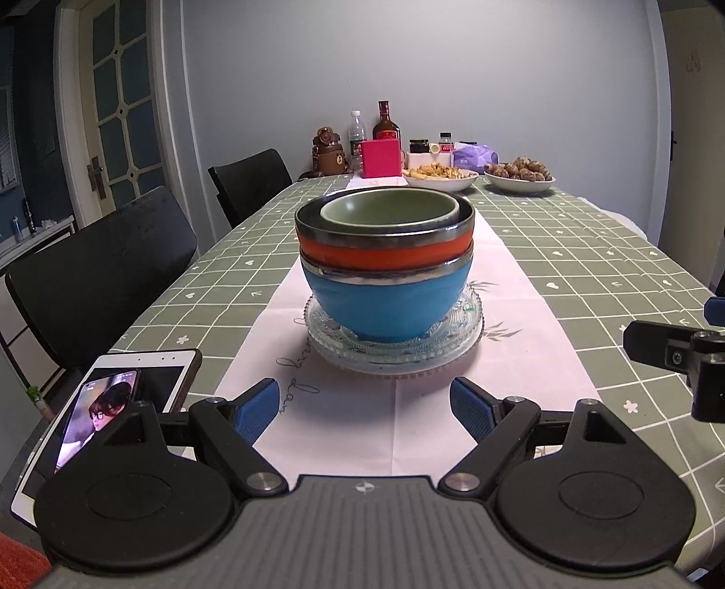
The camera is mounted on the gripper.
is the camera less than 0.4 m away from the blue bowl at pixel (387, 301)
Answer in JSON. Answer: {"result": true}
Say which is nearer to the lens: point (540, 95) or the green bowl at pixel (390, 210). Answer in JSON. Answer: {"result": "green bowl at pixel (390, 210)"}
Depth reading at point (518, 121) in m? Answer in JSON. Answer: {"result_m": 1.071}
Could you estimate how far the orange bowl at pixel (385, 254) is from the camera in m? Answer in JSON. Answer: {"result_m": 0.189}
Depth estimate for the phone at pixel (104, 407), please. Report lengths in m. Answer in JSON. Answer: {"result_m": 0.202}
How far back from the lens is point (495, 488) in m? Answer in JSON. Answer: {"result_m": 0.061}
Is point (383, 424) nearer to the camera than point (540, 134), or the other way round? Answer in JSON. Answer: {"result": "point (383, 424)"}
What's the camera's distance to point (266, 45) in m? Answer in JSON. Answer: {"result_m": 0.974}
